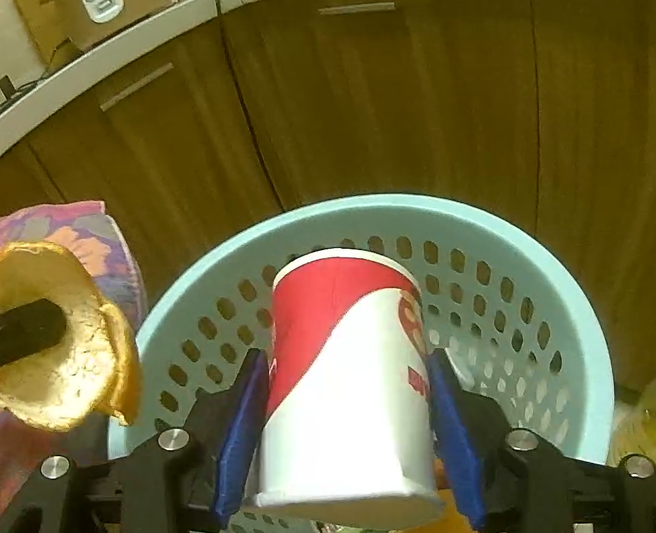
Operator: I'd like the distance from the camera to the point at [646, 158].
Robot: Approx. 35.3 cm.
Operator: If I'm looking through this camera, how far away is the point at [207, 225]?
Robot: Approx. 78.0 cm.
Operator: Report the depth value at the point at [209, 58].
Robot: Approx. 64.1 cm.
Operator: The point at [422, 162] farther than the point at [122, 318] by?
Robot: Approx. 50.9 cm.
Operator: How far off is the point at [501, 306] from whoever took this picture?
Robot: Approx. 25.1 cm.
